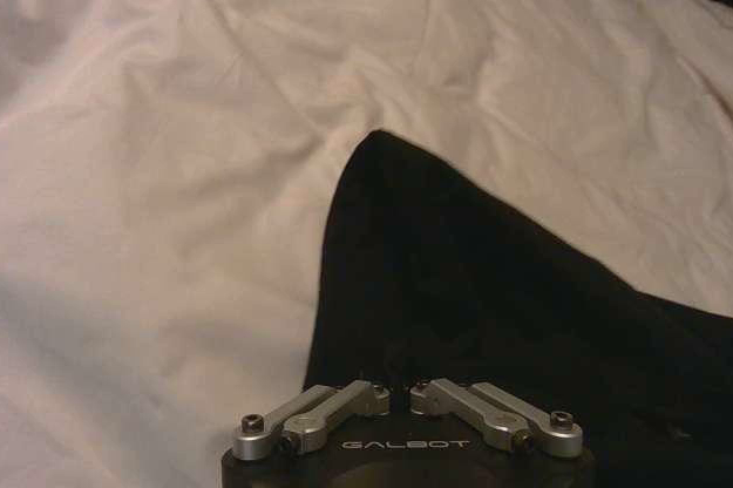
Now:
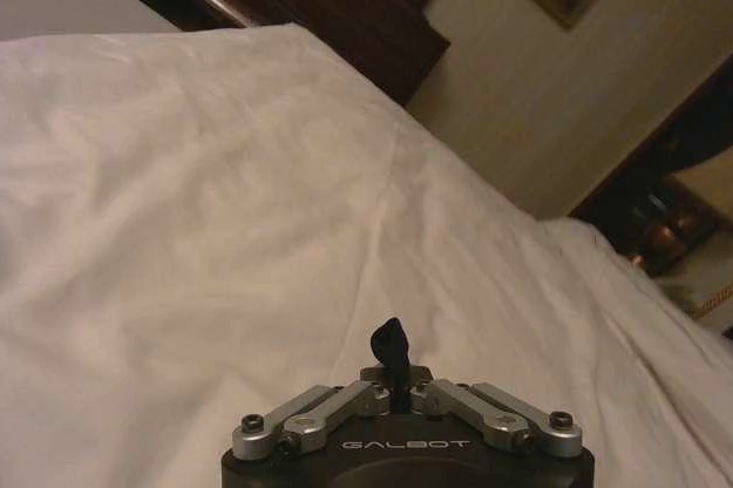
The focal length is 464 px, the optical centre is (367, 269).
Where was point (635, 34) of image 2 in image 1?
out of view
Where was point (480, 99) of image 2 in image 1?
out of view
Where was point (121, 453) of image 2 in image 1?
[308, 67]
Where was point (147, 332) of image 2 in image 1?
[298, 21]
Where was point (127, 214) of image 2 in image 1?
out of view
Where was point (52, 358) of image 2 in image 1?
[258, 25]
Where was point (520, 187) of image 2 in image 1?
out of view
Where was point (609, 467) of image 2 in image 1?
[645, 146]
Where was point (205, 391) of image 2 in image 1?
[341, 50]
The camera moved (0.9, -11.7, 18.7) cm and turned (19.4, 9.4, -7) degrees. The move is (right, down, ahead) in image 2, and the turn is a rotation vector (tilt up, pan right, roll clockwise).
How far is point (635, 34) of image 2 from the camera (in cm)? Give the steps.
Match in image 1: out of view, so can't triangulate
Depth: about 288.1 cm
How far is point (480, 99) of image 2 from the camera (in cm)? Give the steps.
Match in image 1: out of view, so can't triangulate
Depth: about 313.2 cm
